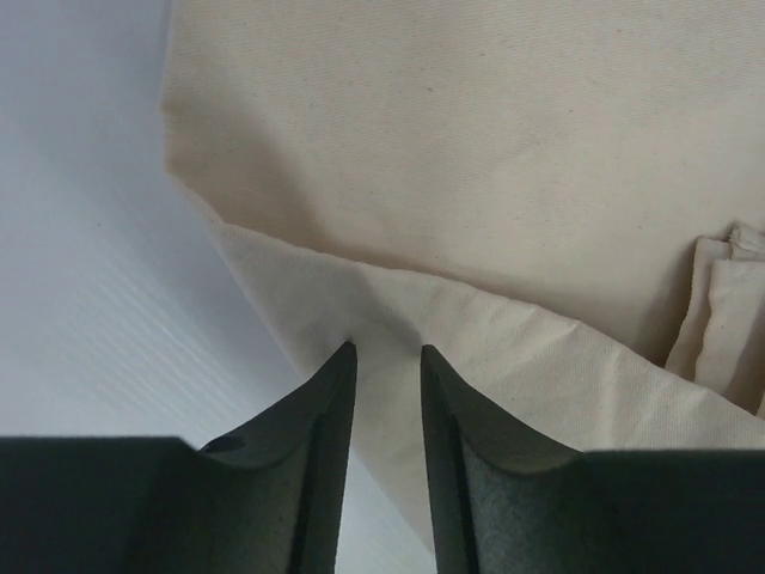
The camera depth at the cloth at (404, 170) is 5.2 inches.
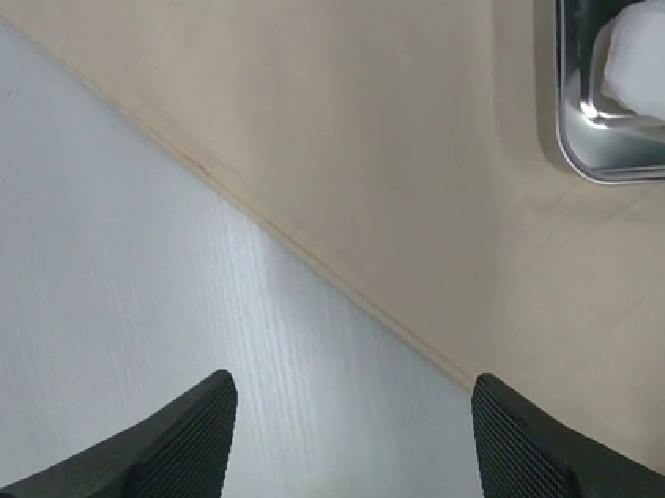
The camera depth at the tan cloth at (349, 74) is 12.8 inches.
